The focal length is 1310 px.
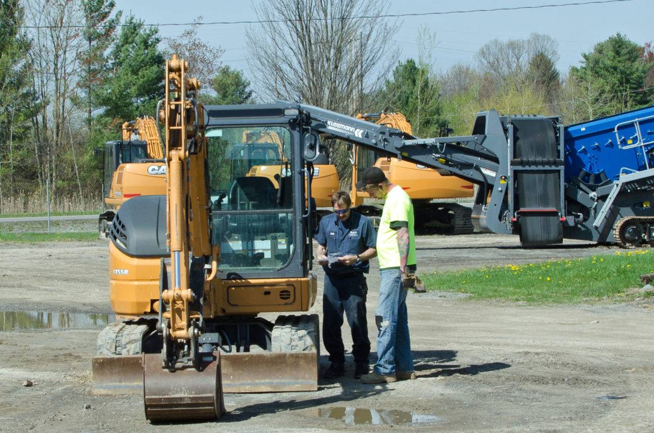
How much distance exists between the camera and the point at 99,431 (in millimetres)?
10125

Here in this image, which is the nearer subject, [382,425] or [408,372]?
[382,425]

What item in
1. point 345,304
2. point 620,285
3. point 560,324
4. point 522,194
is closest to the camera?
point 345,304

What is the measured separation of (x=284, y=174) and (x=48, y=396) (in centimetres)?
292

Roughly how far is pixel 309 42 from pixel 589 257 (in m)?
20.7

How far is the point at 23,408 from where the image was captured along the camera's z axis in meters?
11.3

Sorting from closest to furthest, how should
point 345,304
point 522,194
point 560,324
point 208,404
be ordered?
1. point 208,404
2. point 345,304
3. point 560,324
4. point 522,194

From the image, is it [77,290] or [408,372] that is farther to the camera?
[77,290]

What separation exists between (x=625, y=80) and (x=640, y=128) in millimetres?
40729

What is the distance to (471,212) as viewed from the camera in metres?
34.3

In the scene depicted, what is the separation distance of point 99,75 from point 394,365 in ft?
163

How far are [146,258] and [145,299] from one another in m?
0.39

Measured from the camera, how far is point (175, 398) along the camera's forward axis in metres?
10.0

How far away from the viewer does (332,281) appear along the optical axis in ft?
40.6

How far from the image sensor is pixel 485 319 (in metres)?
18.2

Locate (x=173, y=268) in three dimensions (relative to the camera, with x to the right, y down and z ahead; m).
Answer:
(-1.19, 0.40, 10.18)

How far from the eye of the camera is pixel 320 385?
1226 cm

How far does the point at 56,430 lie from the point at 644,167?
2072 cm

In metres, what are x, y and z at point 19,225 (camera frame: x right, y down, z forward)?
(-10.67, 0.30, 45.38)

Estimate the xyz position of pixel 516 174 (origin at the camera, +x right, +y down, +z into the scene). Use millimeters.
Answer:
(4135, -917, 28759)

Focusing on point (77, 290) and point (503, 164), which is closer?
point (77, 290)

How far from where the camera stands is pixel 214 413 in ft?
33.3

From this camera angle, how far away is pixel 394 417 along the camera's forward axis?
1053 cm
